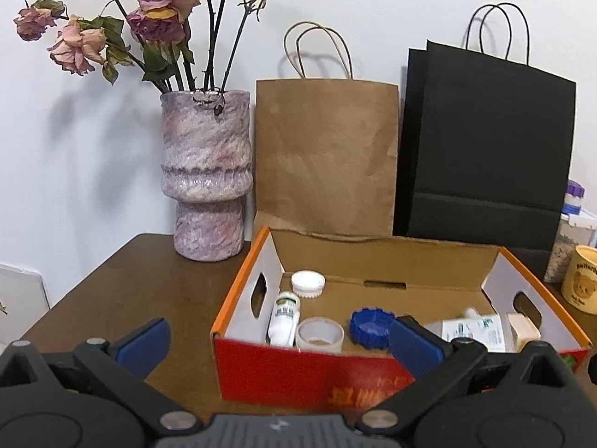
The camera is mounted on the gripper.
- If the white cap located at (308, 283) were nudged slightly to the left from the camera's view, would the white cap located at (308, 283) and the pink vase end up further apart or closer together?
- closer together
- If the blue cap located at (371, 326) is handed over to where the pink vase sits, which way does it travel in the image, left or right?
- left
